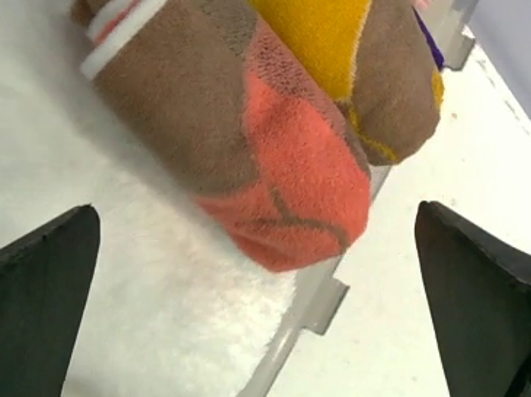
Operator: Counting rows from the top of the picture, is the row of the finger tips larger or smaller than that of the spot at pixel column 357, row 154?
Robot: Larger
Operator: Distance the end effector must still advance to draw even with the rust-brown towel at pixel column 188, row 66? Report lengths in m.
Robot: 0.070 m
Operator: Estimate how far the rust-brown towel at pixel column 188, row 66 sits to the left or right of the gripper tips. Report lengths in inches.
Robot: Left by 1.1 in
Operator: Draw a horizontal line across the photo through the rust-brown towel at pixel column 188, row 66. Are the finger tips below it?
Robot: Yes
